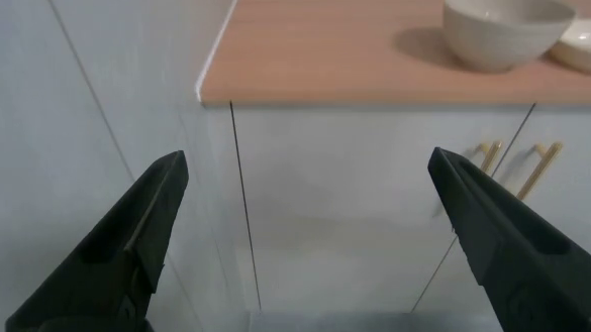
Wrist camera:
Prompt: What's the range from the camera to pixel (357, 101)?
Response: Somewhere near 36.5 centimetres.

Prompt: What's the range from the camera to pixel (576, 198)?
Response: Somewhere near 48.7 centimetres.

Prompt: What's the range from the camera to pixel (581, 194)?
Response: Somewhere near 48.2 centimetres.

